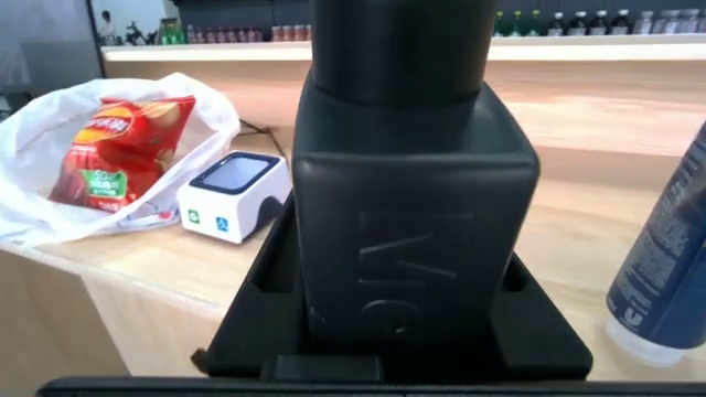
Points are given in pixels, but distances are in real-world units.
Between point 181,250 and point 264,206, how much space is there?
0.105 m

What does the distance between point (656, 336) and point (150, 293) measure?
428 millimetres

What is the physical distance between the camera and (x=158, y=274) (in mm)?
382

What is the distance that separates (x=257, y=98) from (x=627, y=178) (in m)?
0.681

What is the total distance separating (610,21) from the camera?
58.99 inches

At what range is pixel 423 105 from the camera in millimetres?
60

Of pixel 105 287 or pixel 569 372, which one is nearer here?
pixel 569 372

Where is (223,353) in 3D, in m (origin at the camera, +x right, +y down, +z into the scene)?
(-0.023, 0.028, 0.066)

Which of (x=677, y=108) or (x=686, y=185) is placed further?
(x=677, y=108)

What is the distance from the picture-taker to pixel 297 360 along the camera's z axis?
0.206ft

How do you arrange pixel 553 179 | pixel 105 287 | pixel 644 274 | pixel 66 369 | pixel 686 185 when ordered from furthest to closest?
1. pixel 66 369
2. pixel 553 179
3. pixel 105 287
4. pixel 644 274
5. pixel 686 185

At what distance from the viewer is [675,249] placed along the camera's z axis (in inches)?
8.17

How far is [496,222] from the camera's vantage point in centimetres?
5.6

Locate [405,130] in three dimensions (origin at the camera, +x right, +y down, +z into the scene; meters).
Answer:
(0.008, -0.011, 0.056)

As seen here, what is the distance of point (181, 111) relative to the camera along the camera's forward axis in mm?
521

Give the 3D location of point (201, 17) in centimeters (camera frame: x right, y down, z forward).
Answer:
(-86.6, -105.7, 207.3)

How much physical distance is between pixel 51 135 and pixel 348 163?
0.628m

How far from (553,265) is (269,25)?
6.931 feet

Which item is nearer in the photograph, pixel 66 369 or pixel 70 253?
pixel 70 253

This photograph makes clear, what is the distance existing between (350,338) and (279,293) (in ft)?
0.060

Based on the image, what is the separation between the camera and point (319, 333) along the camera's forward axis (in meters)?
0.073

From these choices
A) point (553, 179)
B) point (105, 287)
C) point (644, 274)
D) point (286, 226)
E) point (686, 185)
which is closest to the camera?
point (286, 226)

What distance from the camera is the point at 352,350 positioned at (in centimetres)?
7.5
